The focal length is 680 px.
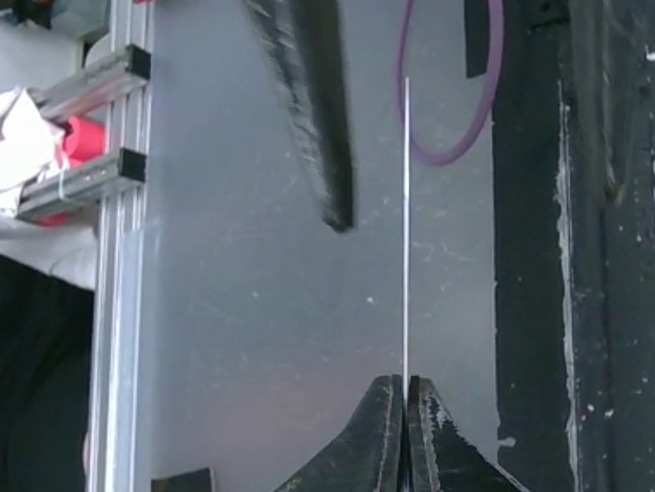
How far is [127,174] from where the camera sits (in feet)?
2.31

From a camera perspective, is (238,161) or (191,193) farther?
(191,193)

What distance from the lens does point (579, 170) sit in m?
0.39

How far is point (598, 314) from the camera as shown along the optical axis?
36.5cm

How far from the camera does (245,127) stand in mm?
611

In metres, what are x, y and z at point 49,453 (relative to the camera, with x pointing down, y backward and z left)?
(0.238, -0.803, 0.316)

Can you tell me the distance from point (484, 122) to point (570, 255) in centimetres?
10.9

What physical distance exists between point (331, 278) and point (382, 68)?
0.517ft

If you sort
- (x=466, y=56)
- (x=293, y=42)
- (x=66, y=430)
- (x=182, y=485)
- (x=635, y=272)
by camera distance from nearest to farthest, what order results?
(x=293, y=42) → (x=635, y=272) → (x=466, y=56) → (x=182, y=485) → (x=66, y=430)

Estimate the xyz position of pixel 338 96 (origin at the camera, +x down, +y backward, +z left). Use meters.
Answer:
(-0.030, -0.143, -0.003)

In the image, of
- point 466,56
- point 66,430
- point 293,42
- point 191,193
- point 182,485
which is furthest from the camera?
point 66,430

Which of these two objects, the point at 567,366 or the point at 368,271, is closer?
the point at 567,366

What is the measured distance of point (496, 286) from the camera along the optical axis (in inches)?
16.19

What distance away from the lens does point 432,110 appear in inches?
18.55

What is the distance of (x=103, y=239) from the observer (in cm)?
75.2

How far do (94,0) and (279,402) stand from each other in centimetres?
225.8

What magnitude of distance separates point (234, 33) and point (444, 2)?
0.758ft

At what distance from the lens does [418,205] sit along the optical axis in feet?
1.52

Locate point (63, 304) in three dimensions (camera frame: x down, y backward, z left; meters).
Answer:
(0.076, -0.904, 0.331)

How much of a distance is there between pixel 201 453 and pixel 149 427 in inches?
3.25

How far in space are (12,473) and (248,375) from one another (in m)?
0.44

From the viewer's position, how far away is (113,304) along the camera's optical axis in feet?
2.34

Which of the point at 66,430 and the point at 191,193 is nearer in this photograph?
the point at 191,193
